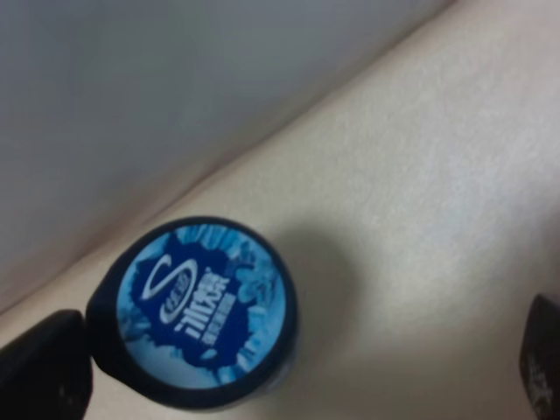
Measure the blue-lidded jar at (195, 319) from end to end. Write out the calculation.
Physical span ≈ 4.7 cm
Edge pixels: (147, 396), (252, 231)
Span in pixels = √((252 − 147)² + (396 − 231)²) = 196 px
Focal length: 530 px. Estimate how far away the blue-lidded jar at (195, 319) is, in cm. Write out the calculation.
Depth = focal length × physical span / span in pixels = 530 × 4.7 / 196 = 12.7 cm
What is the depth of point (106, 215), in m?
0.234
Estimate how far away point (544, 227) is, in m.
0.229
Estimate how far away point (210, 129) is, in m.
0.237
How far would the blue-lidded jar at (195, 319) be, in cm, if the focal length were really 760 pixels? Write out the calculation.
Depth = focal length × physical span / span in pixels = 760 × 4.7 / 196 = 18.2 cm
